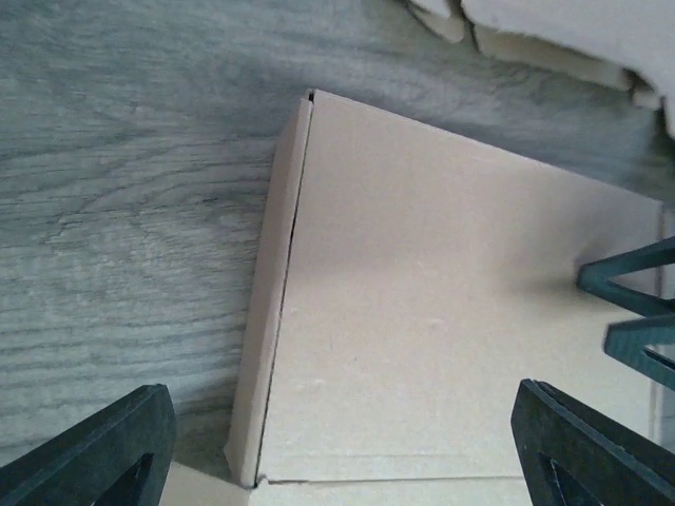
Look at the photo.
Q: To line up the gripper with the wood grain at (146,108), which way, right or left, should the wood grain at (146,108) be moved in the camera's view?
A: Right.
Q: To push the wood grain at (146,108) off the nearer of the photo's left and right edges, which side of it do I poke, right or left?
A: Right.
